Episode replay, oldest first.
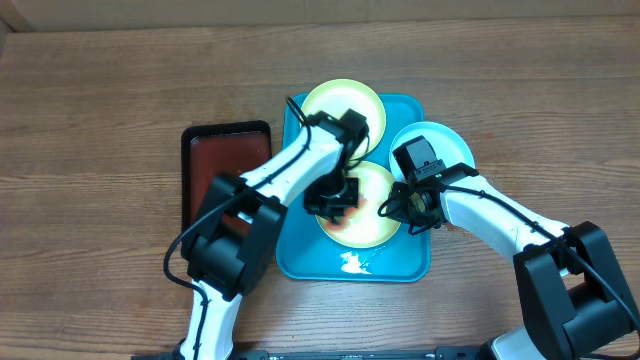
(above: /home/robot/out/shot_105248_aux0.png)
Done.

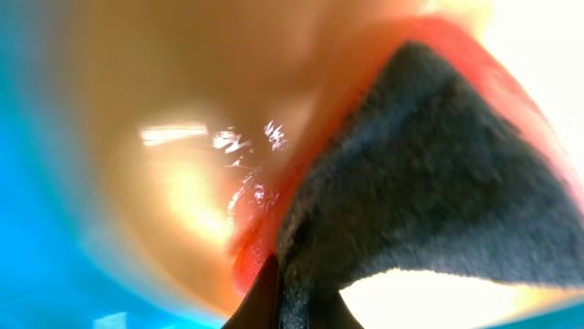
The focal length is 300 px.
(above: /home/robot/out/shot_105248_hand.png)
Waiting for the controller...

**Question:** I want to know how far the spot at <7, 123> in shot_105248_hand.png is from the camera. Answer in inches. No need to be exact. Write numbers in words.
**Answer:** three inches

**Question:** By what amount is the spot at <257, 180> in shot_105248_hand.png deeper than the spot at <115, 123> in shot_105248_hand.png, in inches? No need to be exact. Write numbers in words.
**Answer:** one inch

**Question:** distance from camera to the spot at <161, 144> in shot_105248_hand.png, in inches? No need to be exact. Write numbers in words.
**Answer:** four inches

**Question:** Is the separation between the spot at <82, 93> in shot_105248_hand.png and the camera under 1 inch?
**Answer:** no

